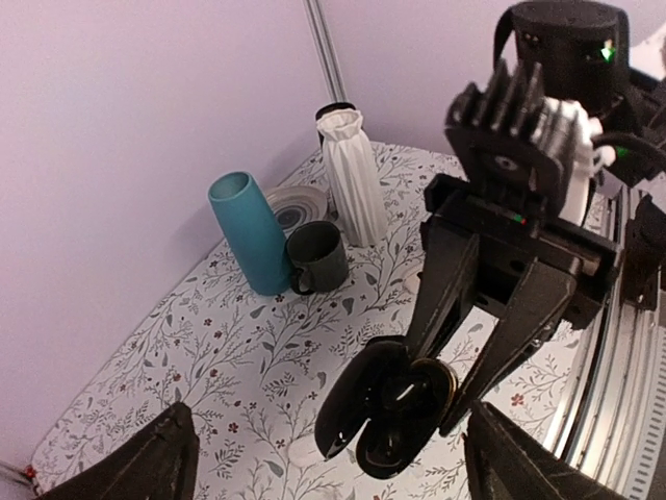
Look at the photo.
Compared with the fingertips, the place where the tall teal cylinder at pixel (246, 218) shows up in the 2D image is higher.
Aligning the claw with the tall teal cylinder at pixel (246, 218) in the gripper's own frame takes 12.1 centimeters to the left and 9.2 centimeters down.
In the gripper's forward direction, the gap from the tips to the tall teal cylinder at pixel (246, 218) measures 40.2 centimeters.
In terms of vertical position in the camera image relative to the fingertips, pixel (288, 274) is further up.
